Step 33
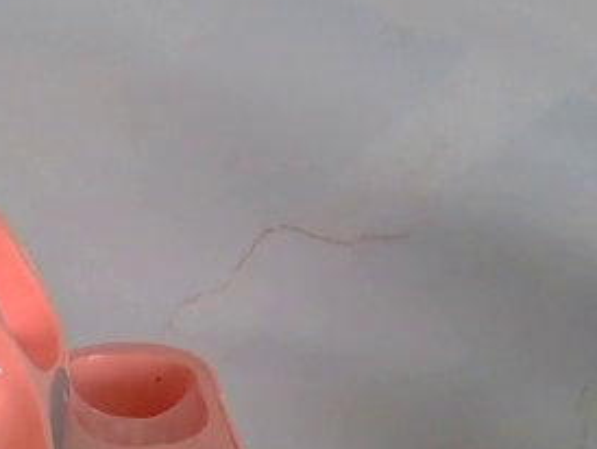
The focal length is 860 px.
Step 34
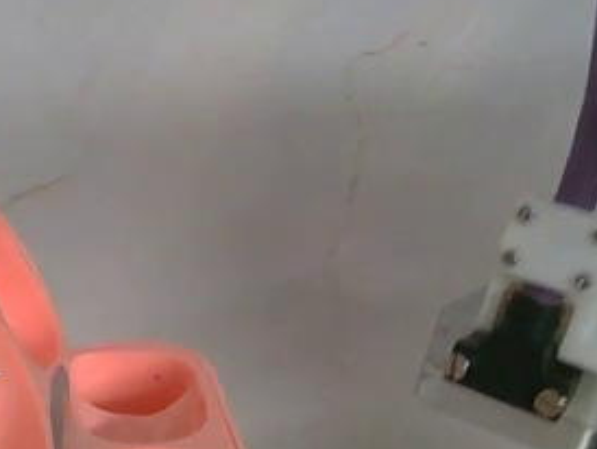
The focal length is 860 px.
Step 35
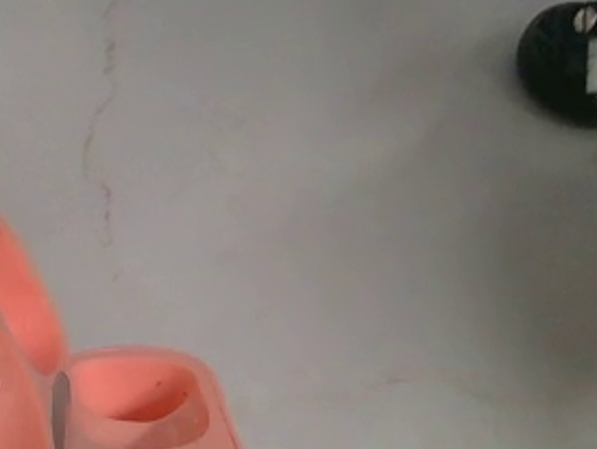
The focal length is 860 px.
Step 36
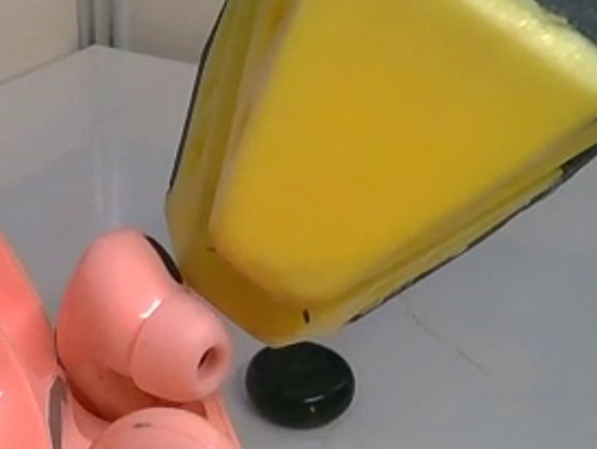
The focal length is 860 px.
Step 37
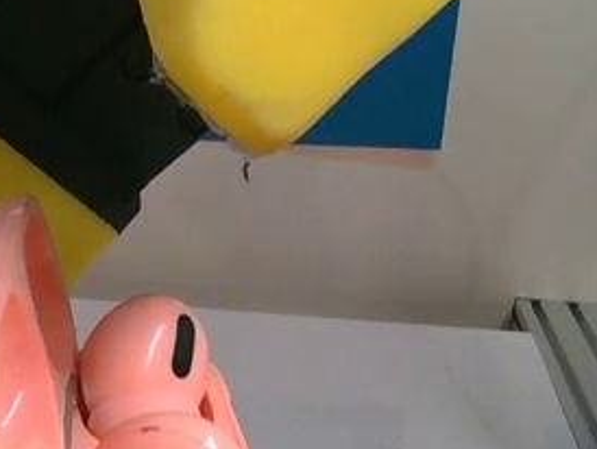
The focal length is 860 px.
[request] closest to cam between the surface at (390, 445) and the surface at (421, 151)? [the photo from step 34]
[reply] surface at (390, 445)
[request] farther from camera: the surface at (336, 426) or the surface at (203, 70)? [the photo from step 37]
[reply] surface at (336, 426)
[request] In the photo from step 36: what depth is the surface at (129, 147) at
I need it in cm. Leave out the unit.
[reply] 64.3
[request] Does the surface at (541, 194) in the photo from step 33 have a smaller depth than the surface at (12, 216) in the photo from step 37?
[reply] No.
